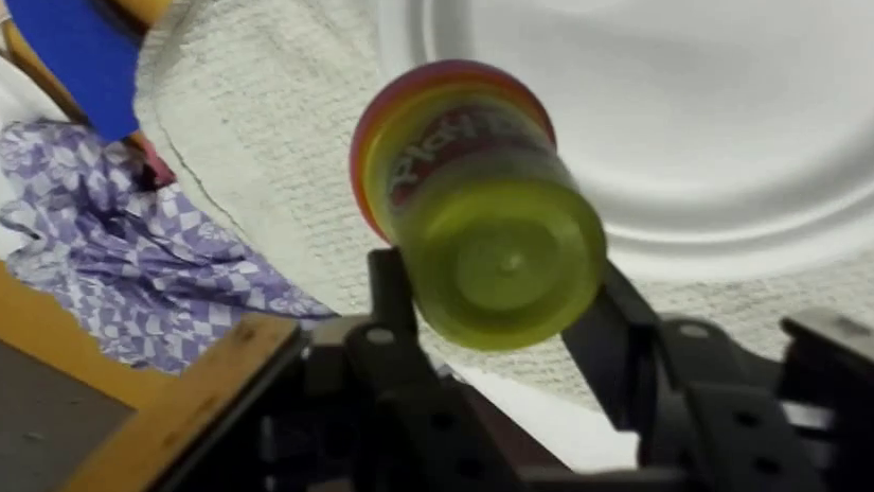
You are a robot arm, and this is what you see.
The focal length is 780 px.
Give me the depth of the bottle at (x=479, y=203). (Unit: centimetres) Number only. 13.5
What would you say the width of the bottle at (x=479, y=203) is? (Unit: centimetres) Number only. 3.4
